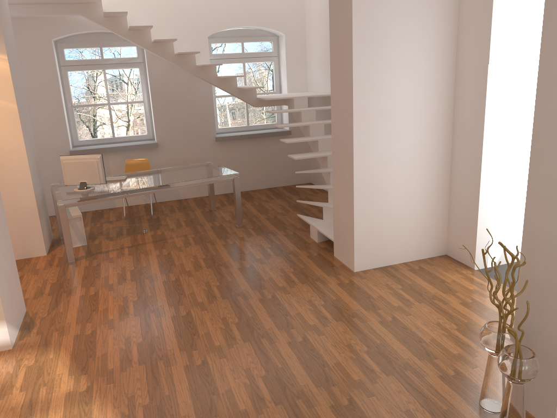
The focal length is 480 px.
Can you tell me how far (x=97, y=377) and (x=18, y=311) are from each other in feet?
4.22

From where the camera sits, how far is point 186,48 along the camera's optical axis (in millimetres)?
7645

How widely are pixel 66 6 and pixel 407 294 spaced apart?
5646 millimetres

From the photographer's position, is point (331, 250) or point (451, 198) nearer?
point (451, 198)

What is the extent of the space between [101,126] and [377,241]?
263 inches

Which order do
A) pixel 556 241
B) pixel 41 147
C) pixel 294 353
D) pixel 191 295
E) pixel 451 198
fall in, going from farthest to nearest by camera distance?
1. pixel 41 147
2. pixel 451 198
3. pixel 191 295
4. pixel 294 353
5. pixel 556 241

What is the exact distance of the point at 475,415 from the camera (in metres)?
2.89

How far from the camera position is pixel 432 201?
199 inches

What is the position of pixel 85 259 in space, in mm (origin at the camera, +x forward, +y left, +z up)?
(5702, 2286, -601)

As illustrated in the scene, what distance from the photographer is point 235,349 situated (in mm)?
3699

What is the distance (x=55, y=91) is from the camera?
7206 millimetres

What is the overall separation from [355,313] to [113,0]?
5880mm

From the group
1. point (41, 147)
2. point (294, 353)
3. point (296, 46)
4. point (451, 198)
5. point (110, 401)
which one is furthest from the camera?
point (296, 46)

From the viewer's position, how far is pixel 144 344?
3.83 meters

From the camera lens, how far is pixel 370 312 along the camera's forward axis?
4.14 metres

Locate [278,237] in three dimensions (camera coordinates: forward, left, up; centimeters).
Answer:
(611, 0, -36)

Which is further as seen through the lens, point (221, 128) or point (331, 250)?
point (221, 128)

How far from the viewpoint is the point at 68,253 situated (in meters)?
5.60

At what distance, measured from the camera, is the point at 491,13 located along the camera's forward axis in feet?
13.8

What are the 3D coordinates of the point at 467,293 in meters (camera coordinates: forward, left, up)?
(4.40, -1.72, -0.77)

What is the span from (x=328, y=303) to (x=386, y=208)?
1.22m

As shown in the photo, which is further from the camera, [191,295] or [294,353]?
[191,295]

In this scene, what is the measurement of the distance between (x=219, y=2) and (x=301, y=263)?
15.3 ft
